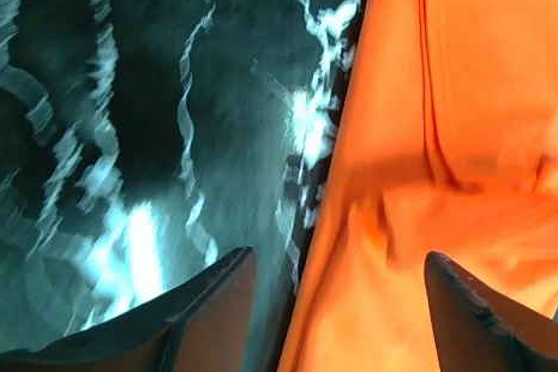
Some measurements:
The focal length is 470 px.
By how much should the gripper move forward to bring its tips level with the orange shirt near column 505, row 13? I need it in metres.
Approx. 0.135 m.
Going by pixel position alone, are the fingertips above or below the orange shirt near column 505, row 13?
In the frame, the fingertips are below the orange shirt near column 505, row 13.
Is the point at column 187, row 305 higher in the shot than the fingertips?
No.
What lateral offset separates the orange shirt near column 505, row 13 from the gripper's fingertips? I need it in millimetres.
79 mm to the right, approximately.
